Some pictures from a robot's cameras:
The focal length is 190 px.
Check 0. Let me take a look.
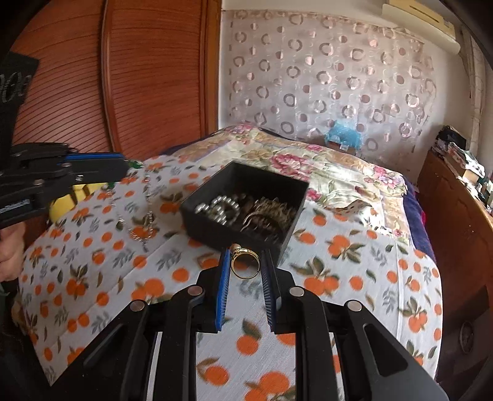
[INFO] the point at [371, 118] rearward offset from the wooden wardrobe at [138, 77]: 0.7 m
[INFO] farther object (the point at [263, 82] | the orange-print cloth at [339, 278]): The point at [263, 82]
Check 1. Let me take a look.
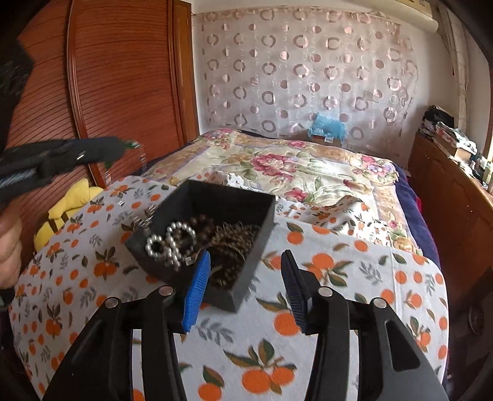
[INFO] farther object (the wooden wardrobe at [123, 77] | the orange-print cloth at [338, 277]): The wooden wardrobe
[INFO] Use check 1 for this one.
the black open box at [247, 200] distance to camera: 0.2 m
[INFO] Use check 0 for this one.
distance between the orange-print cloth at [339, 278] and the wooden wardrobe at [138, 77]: 1.1 m
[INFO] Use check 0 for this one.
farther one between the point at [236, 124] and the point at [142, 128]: The point at [236, 124]
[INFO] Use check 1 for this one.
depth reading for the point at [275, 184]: 0.8 m
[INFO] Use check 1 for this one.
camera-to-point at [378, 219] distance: 0.6 m
